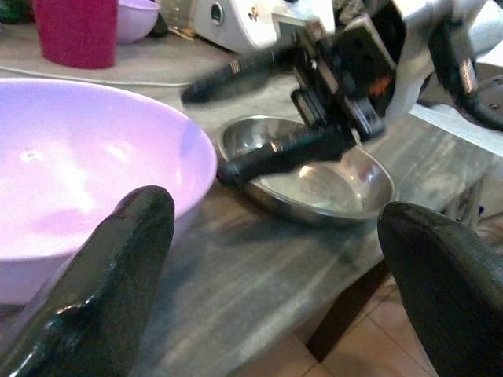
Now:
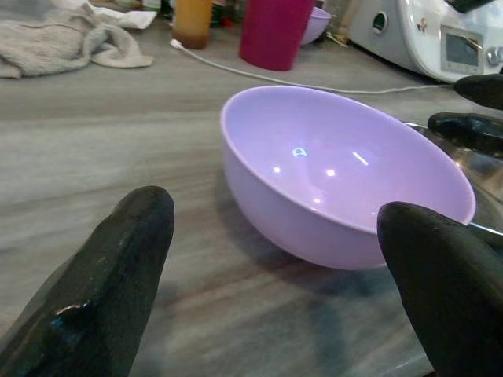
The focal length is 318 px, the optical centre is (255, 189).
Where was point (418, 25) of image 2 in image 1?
[249, 14]
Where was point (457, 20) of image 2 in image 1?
[286, 9]
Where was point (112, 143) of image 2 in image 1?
out of view
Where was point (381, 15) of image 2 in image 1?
[216, 5]
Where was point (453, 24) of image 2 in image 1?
[283, 13]
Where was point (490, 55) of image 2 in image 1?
hidden
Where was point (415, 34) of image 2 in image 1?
[247, 22]
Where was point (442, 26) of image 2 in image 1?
[272, 14]
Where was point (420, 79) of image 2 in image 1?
hidden
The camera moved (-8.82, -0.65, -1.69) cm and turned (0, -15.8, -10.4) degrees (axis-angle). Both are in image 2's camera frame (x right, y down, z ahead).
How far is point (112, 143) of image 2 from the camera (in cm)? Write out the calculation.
Match in image 1: out of view, so can't triangulate
Depth ~ 22.9 cm
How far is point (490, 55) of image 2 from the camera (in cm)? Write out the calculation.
Match in image 1: hidden, so can't triangulate
Depth ~ 61.7 cm
